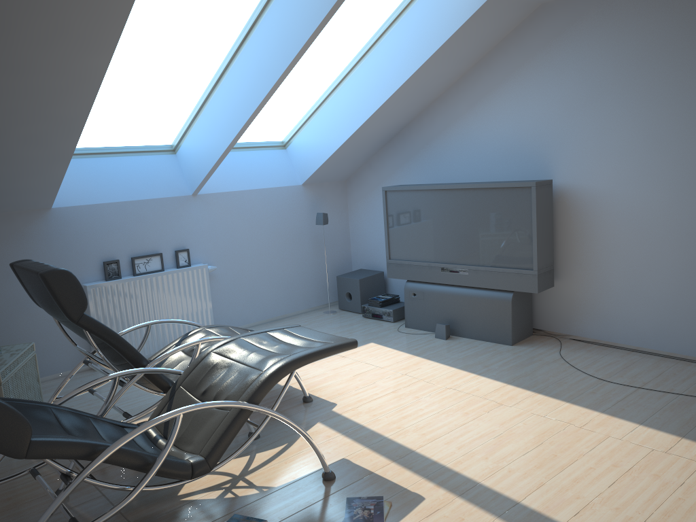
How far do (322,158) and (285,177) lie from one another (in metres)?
0.54

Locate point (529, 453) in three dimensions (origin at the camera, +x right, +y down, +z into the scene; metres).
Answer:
(1.03, 1.10, 3.44)

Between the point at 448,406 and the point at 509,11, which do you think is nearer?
the point at 448,406

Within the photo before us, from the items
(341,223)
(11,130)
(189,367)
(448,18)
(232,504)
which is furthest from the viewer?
(341,223)

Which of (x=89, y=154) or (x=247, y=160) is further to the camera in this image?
(x=247, y=160)

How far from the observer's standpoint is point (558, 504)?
2921 millimetres

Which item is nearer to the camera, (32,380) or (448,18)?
(32,380)

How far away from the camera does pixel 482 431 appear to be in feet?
12.3

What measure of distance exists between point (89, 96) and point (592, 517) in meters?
3.86

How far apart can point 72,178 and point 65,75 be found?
1930 millimetres

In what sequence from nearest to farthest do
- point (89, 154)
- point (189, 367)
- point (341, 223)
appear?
point (189, 367) < point (89, 154) < point (341, 223)

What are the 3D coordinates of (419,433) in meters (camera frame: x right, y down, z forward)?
(0.45, 1.08, 3.79)

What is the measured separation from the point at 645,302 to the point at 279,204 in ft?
12.6

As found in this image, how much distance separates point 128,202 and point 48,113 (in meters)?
1.72

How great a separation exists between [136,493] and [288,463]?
1102mm

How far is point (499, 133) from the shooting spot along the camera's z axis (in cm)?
568

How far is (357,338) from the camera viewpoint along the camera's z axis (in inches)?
234

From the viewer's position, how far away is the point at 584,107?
5.02 m

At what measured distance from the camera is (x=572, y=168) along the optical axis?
204 inches

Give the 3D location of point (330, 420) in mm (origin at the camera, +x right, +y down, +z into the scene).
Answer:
(-117, 1077, 4073)

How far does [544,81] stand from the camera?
5.25 m

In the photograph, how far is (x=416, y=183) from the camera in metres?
6.56

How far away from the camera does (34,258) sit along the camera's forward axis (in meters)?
5.18
